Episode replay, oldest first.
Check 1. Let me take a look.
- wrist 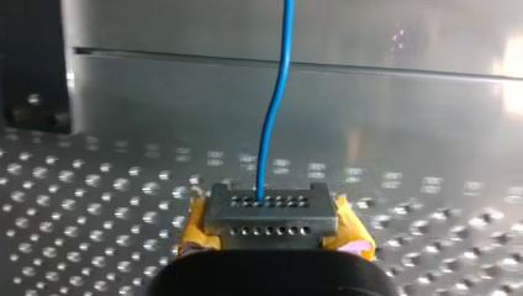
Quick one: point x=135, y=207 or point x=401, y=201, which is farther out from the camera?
point x=135, y=207

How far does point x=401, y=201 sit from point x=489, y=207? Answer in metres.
0.043

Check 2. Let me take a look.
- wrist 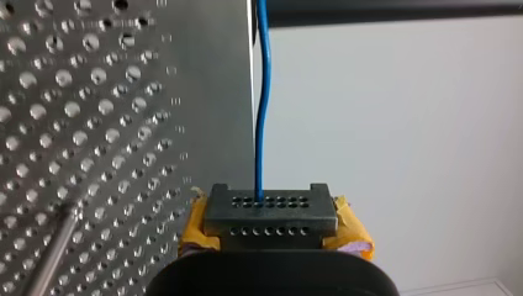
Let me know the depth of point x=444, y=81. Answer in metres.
1.001

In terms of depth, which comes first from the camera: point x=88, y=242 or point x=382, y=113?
point x=88, y=242

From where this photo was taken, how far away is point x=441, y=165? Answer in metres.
1.143

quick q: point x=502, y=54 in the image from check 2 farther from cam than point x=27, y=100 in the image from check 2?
Yes

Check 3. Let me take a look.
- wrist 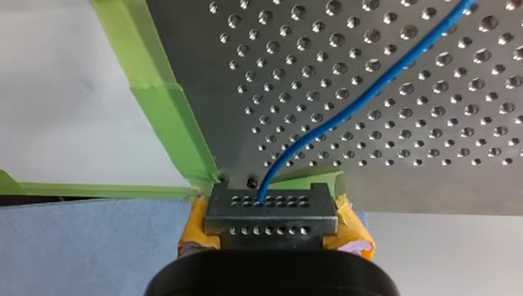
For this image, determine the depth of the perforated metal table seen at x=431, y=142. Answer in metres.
0.275

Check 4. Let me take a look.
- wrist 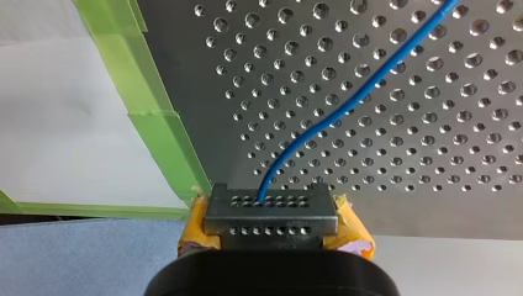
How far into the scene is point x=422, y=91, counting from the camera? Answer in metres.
0.234

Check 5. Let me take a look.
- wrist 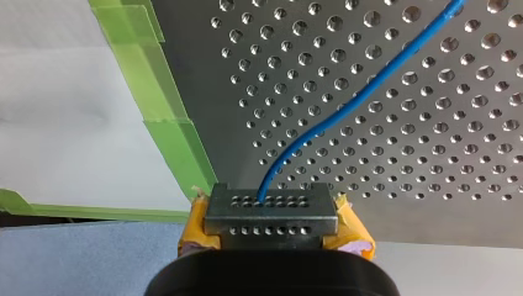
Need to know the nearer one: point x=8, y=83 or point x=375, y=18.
point x=375, y=18

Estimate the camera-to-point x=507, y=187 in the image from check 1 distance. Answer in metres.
0.187

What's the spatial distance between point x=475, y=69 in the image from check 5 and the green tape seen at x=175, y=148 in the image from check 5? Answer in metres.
0.233

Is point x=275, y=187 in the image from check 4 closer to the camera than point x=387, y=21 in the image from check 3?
No

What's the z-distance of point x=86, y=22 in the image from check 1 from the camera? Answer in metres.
0.210

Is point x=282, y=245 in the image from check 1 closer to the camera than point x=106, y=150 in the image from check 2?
Yes

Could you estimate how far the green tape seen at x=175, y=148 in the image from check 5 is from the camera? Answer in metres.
0.328

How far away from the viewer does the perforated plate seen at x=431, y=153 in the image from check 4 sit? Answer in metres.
0.269

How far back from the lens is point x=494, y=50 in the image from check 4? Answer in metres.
0.206

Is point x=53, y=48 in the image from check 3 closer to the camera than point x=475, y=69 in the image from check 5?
No

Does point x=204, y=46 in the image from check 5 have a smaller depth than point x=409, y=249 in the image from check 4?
Yes

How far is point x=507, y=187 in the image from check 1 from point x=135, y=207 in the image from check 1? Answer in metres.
0.212

